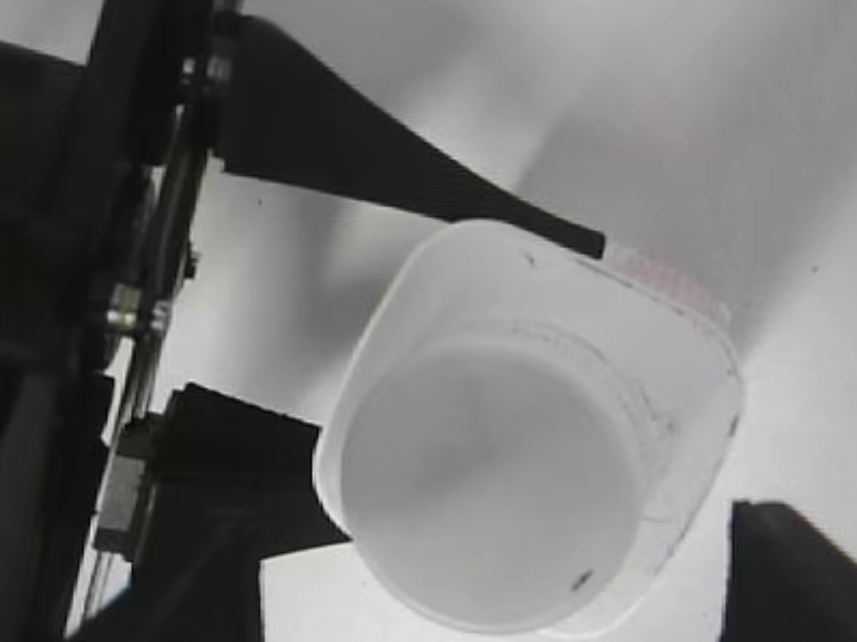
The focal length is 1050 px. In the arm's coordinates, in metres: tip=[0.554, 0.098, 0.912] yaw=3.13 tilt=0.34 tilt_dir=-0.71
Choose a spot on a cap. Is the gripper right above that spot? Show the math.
Cap: at (481, 477)
Spot straight below the gripper: (517, 548)
Offset right in the picture ≈ -0.005 m
Offset up in the picture ≈ 0.009 m
Picture right, in the arm's axes = (cos(yaw), sin(yaw)) = (cos(3.13), sin(3.13)) = (-1.000, 0.012)
Picture up, in the arm's axes = (-sin(yaw), cos(yaw)) = (-0.012, -1.000)
Move = offset right × picture right + offset up × picture up = -0.005 × (-1.000, 0.012) + 0.009 × (-0.012, -1.000) = (0.005, -0.009) m
Goal = tip + move = (0.554, 0.098) + (0.005, -0.009) = (0.559, 0.089) m
Distance to move = √(0.005² + (-0.009)²) = 0.010 m
Lined up (within 0.02 m)? 0.010 < 0.02, so yes
